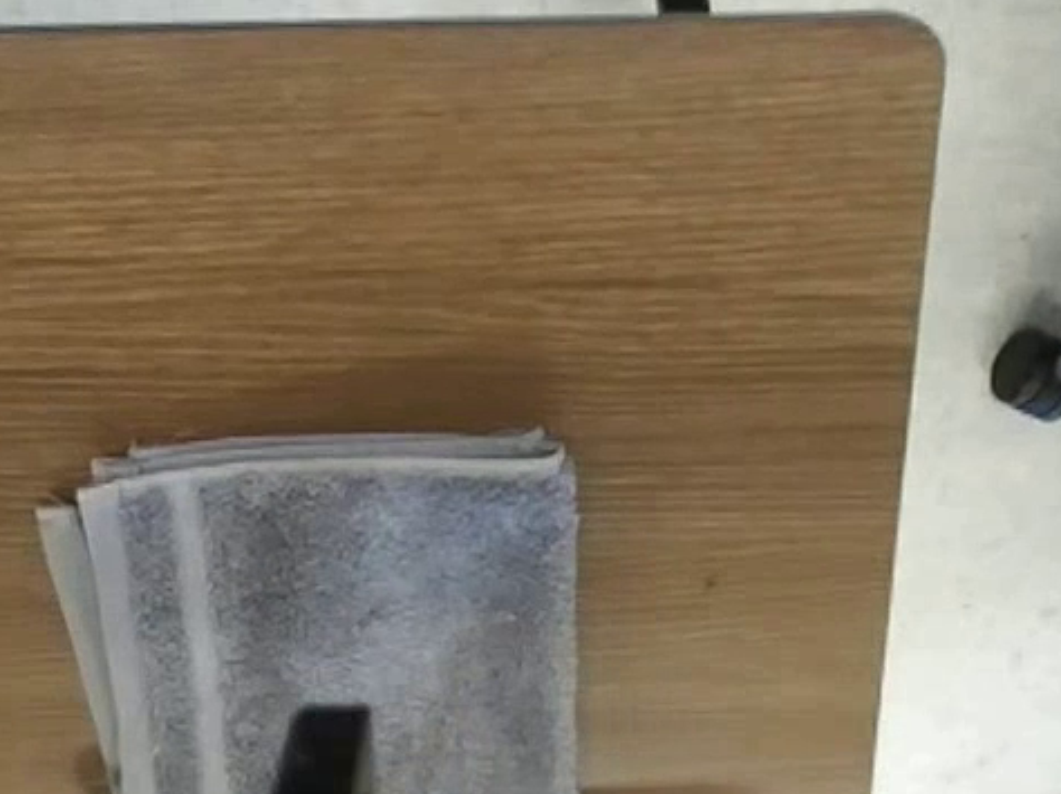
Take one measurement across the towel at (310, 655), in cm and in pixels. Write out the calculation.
Real span ~ 17.7 cm
Opposite edges: (80, 661), (577, 649)
Span in the image = sqrt((577 - 80)**2 + (661 - 649)**2) = 497 px
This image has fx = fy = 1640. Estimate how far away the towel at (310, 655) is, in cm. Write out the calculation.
Depth = focal length * real span / span in the image = 1640 * 17.7 / 497 = 58.4 cm
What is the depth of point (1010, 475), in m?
1.32
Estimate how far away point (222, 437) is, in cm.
55.5
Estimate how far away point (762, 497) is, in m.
0.58
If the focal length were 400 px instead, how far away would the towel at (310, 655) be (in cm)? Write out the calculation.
Depth = focal length * real span / span in the image = 400 * 17.7 / 497 = 14.2 cm
